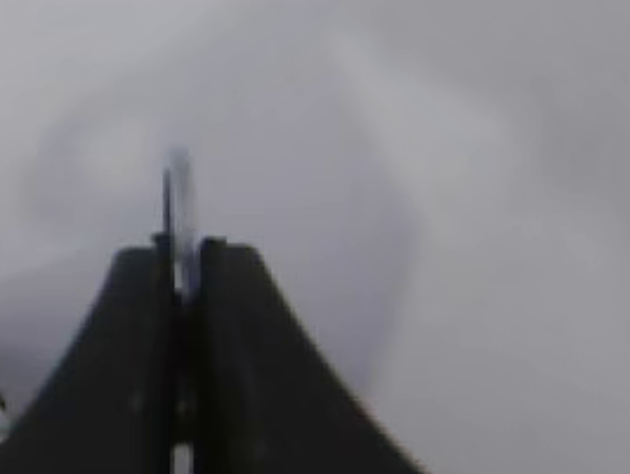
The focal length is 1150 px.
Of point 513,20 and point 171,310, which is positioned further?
point 513,20

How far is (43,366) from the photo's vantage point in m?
0.331

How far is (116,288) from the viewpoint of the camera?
105mm

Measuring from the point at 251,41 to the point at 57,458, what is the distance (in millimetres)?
283

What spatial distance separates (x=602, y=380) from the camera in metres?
0.307

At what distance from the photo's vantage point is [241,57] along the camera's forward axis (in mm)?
352

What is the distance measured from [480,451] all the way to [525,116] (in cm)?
9.2

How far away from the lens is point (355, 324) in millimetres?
321

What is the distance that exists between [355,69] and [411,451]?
110mm

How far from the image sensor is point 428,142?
0.333 metres

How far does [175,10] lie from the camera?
0.361 m

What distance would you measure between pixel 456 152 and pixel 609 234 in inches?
1.79

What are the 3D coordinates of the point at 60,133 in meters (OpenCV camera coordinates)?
(-0.079, -0.032, 0.354)

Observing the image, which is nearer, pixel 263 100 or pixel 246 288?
pixel 246 288

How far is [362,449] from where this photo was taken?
0.084 meters

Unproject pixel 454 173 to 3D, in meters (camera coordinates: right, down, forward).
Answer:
(0.039, -0.018, 0.330)

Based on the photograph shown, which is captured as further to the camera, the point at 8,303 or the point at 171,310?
the point at 8,303

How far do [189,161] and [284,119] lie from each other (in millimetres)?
31

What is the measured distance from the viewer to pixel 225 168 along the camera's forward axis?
1.121 ft

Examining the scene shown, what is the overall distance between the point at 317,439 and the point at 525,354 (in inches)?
9.24

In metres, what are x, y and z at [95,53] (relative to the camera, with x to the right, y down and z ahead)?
(-0.070, -0.058, 0.361)
